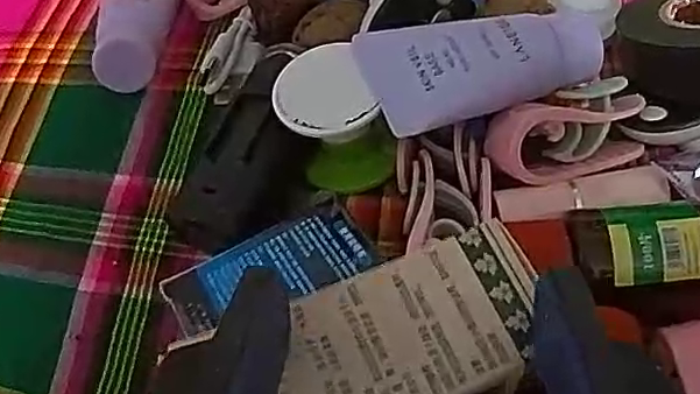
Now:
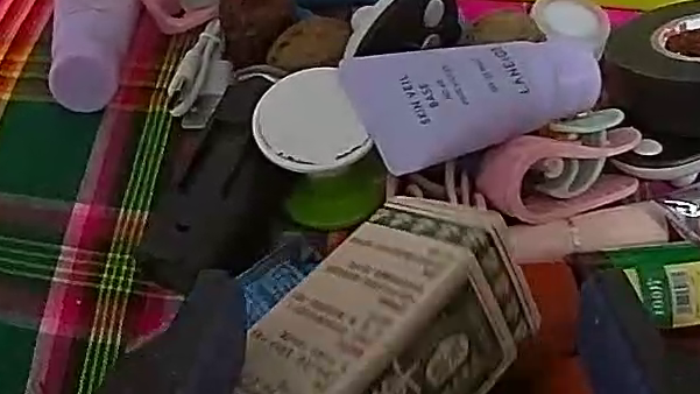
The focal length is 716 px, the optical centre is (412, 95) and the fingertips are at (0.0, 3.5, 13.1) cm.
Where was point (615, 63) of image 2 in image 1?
[623, 35]
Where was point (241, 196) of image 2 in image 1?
[262, 161]
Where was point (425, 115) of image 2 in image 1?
[430, 83]
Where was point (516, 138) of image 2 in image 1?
[520, 104]
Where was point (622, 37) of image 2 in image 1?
[632, 11]
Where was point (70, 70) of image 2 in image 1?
[111, 55]
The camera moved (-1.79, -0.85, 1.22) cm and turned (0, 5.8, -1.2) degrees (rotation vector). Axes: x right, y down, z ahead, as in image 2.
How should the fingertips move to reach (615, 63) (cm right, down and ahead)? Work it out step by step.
In image 1: (623, 35)
Lens distortion: small
With the camera's turn undone = (623, 35) rotated by (0, -5.8, 1.2) degrees = (547, 40)
Shift in x = 547 - 615 = -68 px
Pixels from centre = 547 - 412 = 135 px
Depth = (focal length * move right - pixels from centre * move ahead) / shift = (716 * (-1.79) - 135 * 1.22) / (-68) = (-1281.64 - 164.7) / (-68) = -1446.34 / (-68) = 21.3 cm
Right of the camera: about 6.2 cm
Down from the camera: about -1.0 cm
Offset = (right, down, depth) - fingertips = (6.2, -1.0, 21.3) - (0.0, 3.5, 13.1) = (6.2, -4.5, 8.2) cm
Would the fingertips close on that exact spot? no
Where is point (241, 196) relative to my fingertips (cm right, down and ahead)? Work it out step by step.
In image 1: (262, 161)
Lens distortion: small
With the camera's turn undone = (262, 161) rotated by (0, -5.8, 1.2) degrees = (183, 159)
Shift in x = 183 - 241 = -58 px
Pixels from centre = 183 - 412 = -229 px
Depth = (focal length * move right - pixels from centre * move ahead) / shift = (716 * (-1.79) - (-229) * 1.22) / (-58) = (-1281.64 - (-279.38)) / (-58) = -1002.26 / (-58) = 17.3 cm
Right of the camera = (x - centre x) * depth / focal length = (241 - 412) * 17.3 / 716 = -4.1 cm
Down from the camera = (y - centre y) * depth / focal length = (196 - 95) * 17.3 / 716 = 2.4 cm
Offset = (right, down, depth) - fingertips = (-4.1, 2.4, 17.3) - (0.0, 3.5, 13.1) = (-4.1, -1.1, 4.2) cm
Would the fingertips close on that exact spot? no
